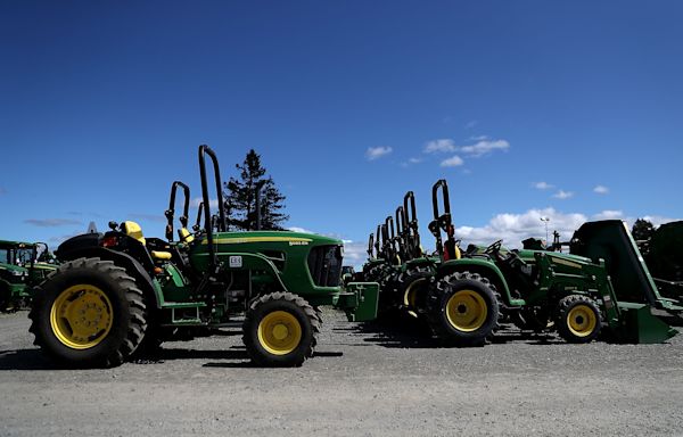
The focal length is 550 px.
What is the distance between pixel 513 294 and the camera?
10.6 metres

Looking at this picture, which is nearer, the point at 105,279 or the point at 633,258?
the point at 105,279

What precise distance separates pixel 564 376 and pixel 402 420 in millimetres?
2832

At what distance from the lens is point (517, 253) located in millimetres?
10922

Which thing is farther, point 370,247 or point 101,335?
point 370,247

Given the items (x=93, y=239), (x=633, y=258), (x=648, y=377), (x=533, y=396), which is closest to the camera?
(x=533, y=396)

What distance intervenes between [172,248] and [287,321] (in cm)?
234

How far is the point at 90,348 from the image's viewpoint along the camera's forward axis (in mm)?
6949

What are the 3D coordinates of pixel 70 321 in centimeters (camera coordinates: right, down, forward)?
(-357, 136, 720)

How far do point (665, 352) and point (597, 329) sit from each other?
4.14 ft

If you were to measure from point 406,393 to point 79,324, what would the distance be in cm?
447

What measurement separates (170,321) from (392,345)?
379 centimetres

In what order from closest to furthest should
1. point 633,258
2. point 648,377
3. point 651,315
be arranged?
1. point 648,377
2. point 651,315
3. point 633,258

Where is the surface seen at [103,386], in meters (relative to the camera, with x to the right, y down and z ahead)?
(-2.52, 1.77, 5.78)

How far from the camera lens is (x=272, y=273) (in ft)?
25.7

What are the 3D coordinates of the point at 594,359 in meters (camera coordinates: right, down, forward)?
(3.54, 1.97, 7.65)

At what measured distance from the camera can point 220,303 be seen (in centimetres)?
784

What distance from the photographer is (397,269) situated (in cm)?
1272

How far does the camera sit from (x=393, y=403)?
4.98 metres

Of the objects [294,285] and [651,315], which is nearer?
[294,285]

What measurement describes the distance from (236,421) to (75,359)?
3.54 m

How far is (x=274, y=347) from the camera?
23.4 feet

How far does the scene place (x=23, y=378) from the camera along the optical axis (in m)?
6.24
